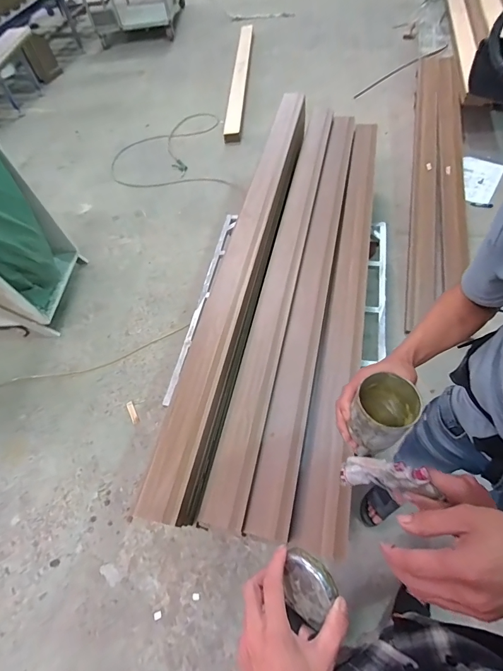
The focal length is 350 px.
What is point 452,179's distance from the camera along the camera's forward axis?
2.046 m

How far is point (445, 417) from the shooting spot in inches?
27.60

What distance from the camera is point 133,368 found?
5.727 ft

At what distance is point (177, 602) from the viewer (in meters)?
1.240

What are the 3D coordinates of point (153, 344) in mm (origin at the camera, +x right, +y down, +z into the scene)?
(-514, 49, 1854)

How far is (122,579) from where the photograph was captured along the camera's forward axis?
128.9 cm

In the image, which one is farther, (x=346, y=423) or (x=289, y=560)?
(x=346, y=423)

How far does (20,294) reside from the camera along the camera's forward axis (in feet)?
5.643

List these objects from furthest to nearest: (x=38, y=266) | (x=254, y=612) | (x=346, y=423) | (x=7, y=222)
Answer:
(x=38, y=266) > (x=7, y=222) > (x=346, y=423) > (x=254, y=612)

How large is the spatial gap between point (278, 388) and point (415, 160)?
1831mm

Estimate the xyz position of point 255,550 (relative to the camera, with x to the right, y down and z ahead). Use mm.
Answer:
(15, 801, 1304)

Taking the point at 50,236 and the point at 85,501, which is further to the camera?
the point at 50,236

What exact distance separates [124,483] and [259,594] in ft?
4.159

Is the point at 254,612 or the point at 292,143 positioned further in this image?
the point at 292,143

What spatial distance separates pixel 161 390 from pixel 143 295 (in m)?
0.609

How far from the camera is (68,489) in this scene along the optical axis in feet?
4.902

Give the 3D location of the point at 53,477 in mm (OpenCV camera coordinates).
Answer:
(-849, 610, 1522)

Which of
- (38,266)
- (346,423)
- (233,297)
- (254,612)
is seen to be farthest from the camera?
(38,266)

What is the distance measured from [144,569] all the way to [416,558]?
130.2 centimetres

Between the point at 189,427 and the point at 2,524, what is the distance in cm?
106.0

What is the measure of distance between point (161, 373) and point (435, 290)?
148.5cm

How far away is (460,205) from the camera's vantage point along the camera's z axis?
2.009m

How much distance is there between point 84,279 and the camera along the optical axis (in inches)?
83.95
